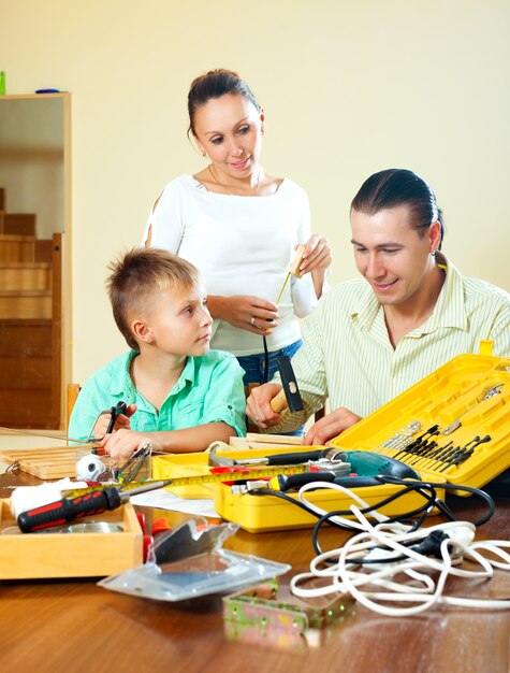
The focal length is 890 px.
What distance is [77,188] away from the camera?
16.3 ft

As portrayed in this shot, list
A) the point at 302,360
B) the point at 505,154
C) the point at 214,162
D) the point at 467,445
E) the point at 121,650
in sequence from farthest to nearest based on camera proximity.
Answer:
the point at 505,154, the point at 214,162, the point at 302,360, the point at 467,445, the point at 121,650

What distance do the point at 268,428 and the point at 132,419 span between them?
0.31 metres

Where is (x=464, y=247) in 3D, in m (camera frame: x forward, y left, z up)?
(4.52, -1.06, 0.45)

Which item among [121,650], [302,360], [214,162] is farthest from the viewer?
[214,162]

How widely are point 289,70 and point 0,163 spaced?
1732 millimetres

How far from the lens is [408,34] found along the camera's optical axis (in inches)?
179

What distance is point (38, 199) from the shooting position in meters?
5.03

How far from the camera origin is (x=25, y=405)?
16.9ft

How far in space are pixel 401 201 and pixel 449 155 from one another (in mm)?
2867

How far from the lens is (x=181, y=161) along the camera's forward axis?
4.86 metres

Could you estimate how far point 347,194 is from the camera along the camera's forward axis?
470cm

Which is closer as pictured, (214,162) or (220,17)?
(214,162)

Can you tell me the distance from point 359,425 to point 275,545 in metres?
0.50

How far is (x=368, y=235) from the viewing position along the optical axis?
6.02 feet

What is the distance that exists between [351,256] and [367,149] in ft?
1.83

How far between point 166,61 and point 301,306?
2.62 m

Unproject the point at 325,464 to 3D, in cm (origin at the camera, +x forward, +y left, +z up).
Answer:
(123, -10, -18)

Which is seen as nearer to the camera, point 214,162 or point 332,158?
point 214,162

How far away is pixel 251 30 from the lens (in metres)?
4.74

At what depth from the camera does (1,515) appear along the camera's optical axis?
1005 millimetres

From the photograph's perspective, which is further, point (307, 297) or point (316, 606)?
point (307, 297)

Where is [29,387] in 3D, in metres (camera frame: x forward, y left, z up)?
(5.13, 1.30, -0.29)
